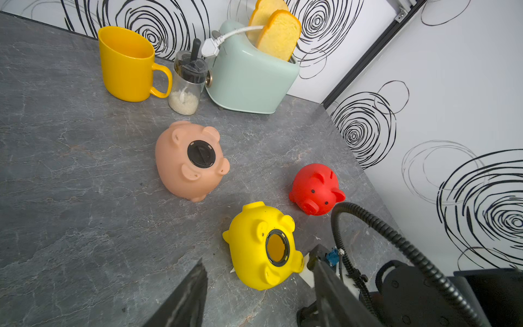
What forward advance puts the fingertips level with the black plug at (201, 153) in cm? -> 19.7
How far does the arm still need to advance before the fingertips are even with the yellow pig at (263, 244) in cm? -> 11.6
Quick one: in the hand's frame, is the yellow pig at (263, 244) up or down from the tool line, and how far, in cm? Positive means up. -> -11.7
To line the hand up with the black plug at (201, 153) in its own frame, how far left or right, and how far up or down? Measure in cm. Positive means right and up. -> -8.9, -2.5
